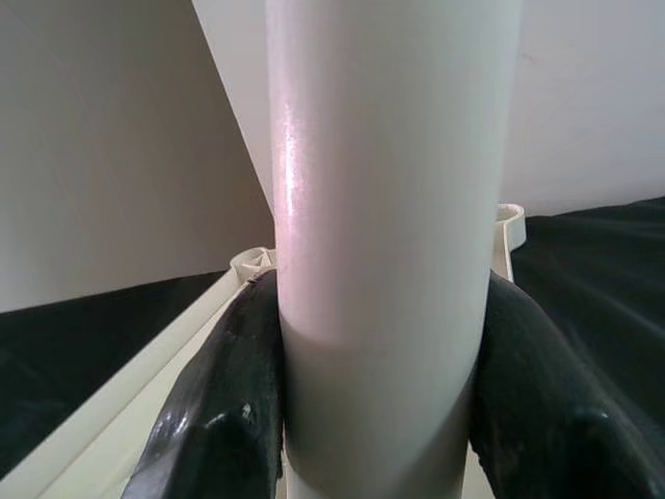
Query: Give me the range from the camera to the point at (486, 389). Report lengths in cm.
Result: 6.4
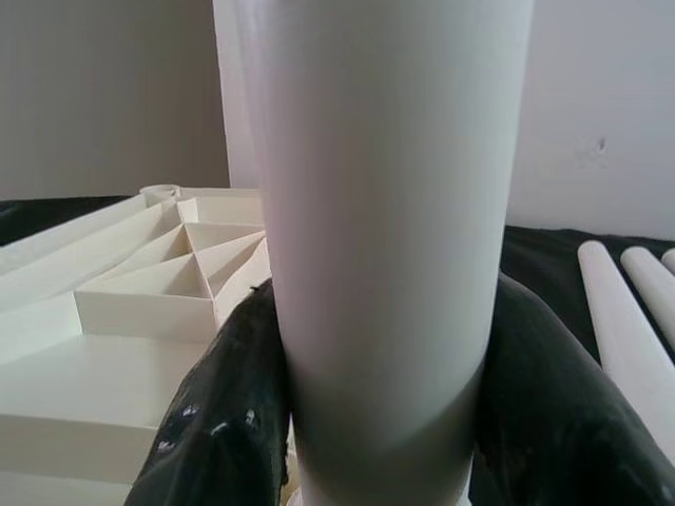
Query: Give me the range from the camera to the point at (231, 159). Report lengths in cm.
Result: 67.6
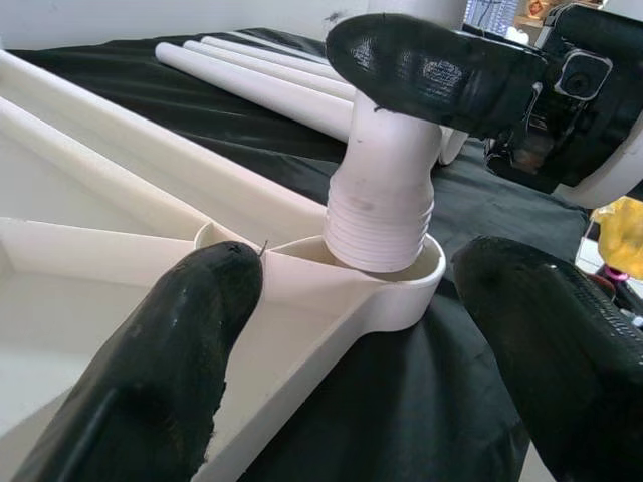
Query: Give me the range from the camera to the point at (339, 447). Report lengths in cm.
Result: 15.3
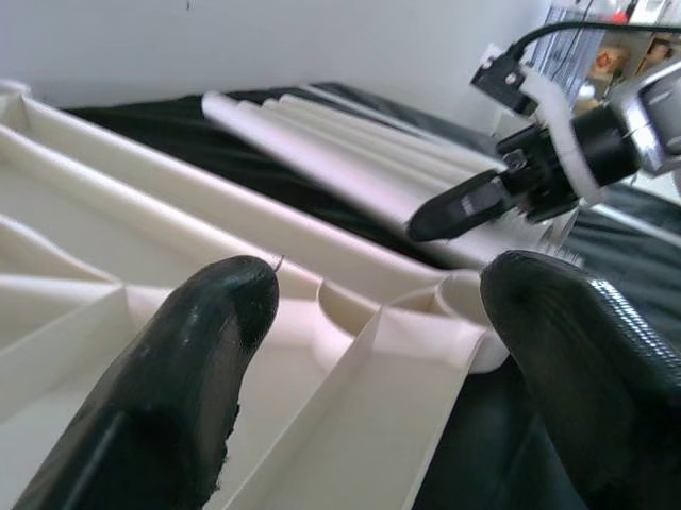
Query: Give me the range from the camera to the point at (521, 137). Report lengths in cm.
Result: 27.4
